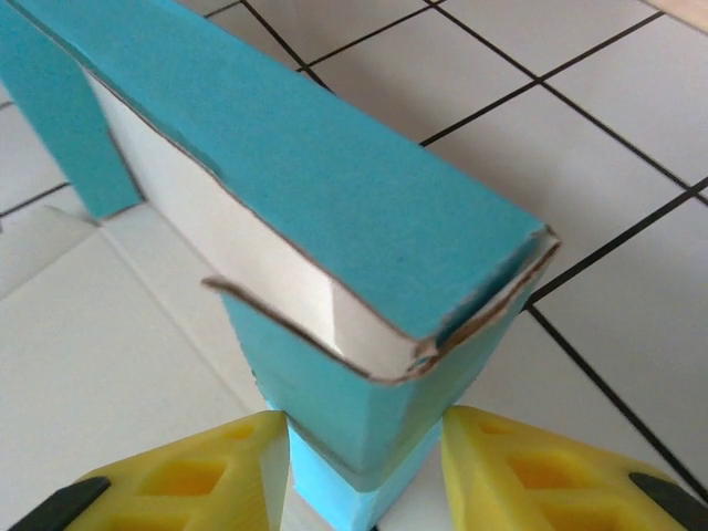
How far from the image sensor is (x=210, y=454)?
0.071 meters

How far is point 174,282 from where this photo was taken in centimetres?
20.8

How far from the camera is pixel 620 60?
24.8 cm

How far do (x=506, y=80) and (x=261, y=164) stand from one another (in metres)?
0.234

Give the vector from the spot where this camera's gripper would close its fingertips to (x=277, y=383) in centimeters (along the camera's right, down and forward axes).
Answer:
(-1.7, -1.3, -1.0)

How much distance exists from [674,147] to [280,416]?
0.233 meters

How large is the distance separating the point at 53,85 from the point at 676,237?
26.5cm

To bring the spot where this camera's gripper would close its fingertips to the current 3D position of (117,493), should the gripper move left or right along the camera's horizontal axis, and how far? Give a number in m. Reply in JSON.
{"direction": "left", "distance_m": 0.035}

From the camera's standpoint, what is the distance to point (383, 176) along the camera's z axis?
60mm

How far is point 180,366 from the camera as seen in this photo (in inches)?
7.37

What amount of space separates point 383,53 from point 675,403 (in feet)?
0.788

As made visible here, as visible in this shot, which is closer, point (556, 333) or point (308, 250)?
point (308, 250)

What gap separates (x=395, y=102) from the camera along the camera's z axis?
0.252m

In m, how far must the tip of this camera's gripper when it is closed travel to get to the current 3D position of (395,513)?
0.079

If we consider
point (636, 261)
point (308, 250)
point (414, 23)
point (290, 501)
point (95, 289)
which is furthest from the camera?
point (414, 23)

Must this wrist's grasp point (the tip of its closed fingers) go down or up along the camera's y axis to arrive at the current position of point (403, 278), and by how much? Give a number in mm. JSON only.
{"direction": "up", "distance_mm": 33}

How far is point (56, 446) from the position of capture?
0.577 feet

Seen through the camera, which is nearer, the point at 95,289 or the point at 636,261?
the point at 636,261

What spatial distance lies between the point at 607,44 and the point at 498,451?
0.281 meters

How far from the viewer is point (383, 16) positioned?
0.965 feet

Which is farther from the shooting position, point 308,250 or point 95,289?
point 95,289

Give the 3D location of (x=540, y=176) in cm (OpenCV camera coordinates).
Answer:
(9.2, -4.6, 21.5)

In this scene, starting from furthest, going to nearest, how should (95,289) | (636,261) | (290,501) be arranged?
(95,289) > (636,261) > (290,501)

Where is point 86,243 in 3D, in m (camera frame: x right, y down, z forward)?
(-0.139, -0.014, 0.226)

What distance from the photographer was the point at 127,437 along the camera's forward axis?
0.175 metres

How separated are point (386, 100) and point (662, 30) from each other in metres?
0.168

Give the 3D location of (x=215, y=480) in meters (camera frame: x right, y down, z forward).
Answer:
(-0.023, 0.035, 0.071)
